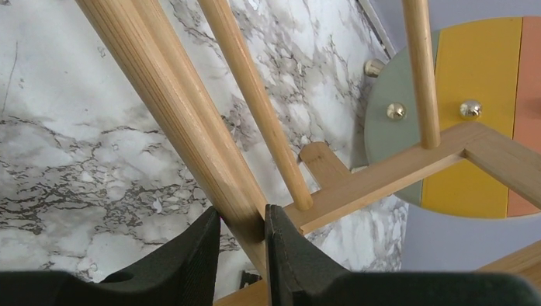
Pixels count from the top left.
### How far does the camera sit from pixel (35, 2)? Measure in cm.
15.2 cm

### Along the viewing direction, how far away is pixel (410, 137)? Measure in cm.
41.0 cm

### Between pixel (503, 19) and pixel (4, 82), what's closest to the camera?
Pixel (4, 82)

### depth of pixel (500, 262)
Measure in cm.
19.4 cm

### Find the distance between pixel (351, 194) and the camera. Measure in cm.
27.7 cm

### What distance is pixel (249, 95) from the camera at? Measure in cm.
22.2 cm

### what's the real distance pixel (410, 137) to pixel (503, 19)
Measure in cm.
16.0 cm

